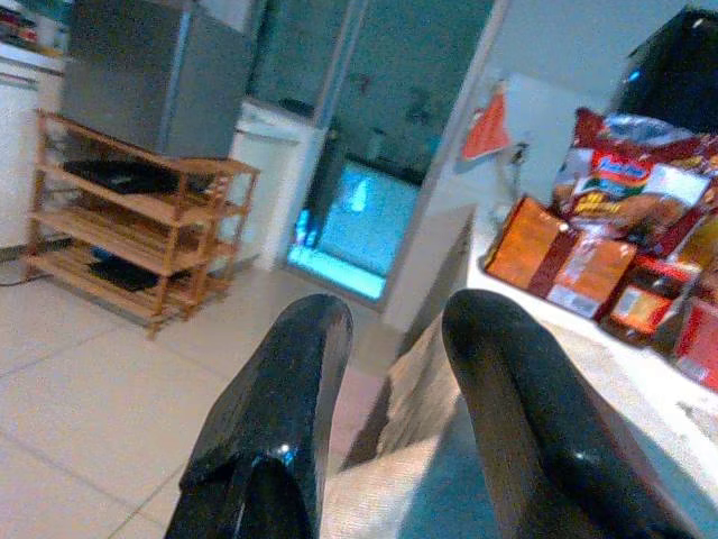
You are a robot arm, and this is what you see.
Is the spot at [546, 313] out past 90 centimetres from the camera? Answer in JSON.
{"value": false}

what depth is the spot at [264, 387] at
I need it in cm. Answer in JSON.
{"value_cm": 6.4}

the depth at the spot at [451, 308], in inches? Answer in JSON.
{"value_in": 3.9}

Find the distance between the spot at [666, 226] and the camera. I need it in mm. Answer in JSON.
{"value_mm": 579}

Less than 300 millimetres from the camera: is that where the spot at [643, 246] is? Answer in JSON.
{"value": false}

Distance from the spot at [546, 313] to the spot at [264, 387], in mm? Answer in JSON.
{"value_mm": 591}

